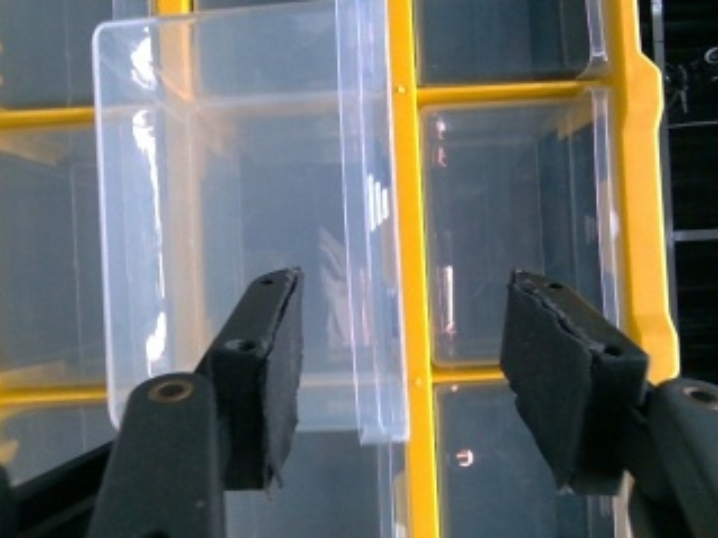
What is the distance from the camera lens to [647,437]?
0.07 meters

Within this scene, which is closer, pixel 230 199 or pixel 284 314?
pixel 284 314

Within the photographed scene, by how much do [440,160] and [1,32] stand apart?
0.20 meters

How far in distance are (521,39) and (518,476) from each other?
0.629ft

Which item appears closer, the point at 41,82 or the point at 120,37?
the point at 120,37

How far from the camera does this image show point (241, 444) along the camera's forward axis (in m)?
0.08

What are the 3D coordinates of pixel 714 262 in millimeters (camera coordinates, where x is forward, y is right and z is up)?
(1433, 1043, 20)

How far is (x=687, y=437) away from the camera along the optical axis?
62 mm

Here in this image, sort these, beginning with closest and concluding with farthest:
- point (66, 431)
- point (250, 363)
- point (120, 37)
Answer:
1. point (250, 363)
2. point (120, 37)
3. point (66, 431)

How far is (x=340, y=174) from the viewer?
0.665ft

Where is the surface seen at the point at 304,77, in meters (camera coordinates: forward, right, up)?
(0.196, -0.022, 0.077)

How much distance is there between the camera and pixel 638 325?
0.655 feet

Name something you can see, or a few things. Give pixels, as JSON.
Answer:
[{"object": "clear drawer", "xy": [250, 226]}]

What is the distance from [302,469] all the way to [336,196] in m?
0.12

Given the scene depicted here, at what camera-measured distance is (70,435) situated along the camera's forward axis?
20.9 cm

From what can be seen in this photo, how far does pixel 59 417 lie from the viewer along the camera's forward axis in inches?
8.24

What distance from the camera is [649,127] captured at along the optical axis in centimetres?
20.4

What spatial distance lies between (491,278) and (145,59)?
0.554 feet
